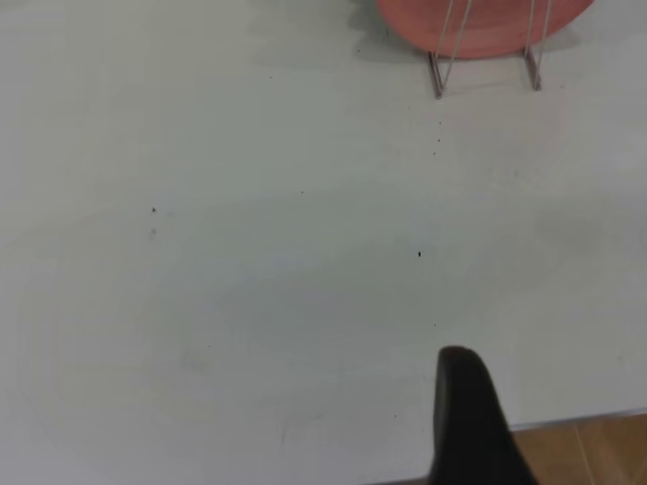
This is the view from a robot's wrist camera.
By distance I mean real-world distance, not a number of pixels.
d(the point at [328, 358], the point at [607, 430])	7.4 inches
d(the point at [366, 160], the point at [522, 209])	5.1 inches
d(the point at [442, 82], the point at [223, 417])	13.0 inches
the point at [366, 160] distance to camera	20.0 inches
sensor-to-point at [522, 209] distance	18.9 inches
